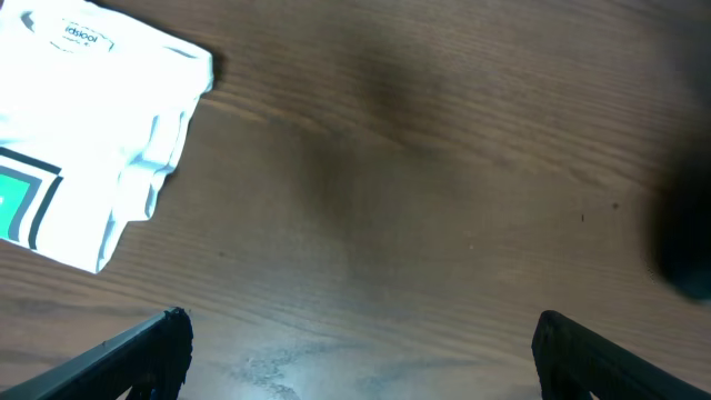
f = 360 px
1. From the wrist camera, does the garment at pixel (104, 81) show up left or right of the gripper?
Relative to my fingers, the garment at pixel (104, 81) is on my left.
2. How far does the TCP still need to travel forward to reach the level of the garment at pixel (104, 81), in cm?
Along the gripper's pointing direction, the garment at pixel (104, 81) lies ahead of the fingertips by 23.8 cm.
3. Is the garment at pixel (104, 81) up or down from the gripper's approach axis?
For pointing at the garment at pixel (104, 81), the required vertical shift in the gripper's frame is up.
